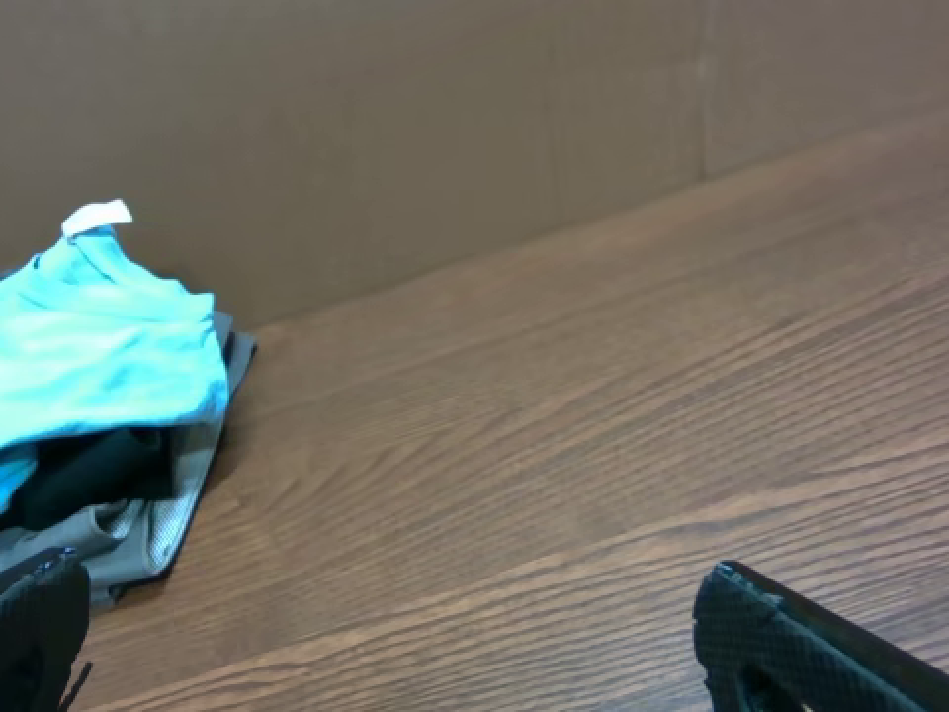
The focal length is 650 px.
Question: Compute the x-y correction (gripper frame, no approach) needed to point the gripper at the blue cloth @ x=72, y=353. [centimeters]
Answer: Shift 19.6 centimeters left and 9.5 centimeters down.

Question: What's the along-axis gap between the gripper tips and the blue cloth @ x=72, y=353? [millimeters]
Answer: Still 277 millimeters.

